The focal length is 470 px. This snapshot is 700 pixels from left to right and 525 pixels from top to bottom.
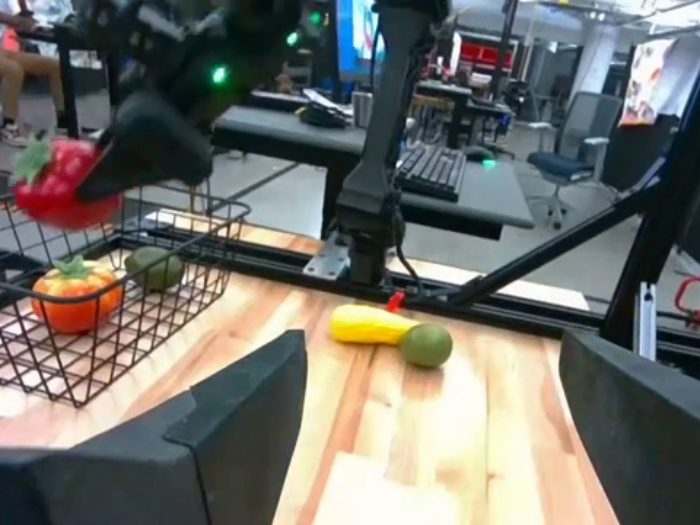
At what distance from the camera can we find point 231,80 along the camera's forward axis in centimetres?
35.3

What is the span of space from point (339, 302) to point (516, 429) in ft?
0.959

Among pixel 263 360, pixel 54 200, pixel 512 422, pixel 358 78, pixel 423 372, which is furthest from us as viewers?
pixel 358 78

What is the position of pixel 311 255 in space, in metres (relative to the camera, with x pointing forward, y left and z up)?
(0.744, 0.058, 0.010)

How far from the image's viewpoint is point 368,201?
0.608m

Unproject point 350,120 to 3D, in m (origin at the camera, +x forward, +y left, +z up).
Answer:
(1.138, -0.005, 0.340)

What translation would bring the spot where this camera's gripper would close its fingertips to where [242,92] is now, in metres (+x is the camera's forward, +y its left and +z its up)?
(0.256, 0.100, 0.148)

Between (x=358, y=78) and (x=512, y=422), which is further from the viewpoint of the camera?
(x=358, y=78)

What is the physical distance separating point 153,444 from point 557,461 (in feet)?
1.492

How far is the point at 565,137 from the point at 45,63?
4.273 meters

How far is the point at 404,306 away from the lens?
661 mm

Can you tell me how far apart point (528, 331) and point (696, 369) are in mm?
232

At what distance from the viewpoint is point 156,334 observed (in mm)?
540

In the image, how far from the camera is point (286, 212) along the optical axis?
3.448 m

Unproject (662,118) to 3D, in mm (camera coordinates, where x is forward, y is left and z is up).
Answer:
(3939, -2781, 1281)

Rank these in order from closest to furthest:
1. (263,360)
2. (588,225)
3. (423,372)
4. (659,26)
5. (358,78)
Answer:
(263,360)
(423,372)
(588,225)
(358,78)
(659,26)

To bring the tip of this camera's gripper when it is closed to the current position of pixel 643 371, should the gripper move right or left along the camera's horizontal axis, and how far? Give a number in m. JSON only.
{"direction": "right", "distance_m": 0.031}

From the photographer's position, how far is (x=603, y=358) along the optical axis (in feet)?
0.276

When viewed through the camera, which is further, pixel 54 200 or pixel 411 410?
pixel 411 410

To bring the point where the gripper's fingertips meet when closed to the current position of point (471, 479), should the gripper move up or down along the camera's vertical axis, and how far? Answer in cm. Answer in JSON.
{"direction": "down", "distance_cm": 16.7}

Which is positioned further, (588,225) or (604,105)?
(604,105)

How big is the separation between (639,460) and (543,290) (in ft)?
2.397

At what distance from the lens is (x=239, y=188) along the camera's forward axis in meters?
3.710

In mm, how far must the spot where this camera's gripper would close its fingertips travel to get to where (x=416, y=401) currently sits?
398

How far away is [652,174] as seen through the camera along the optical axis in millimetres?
535

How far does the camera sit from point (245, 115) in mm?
1073
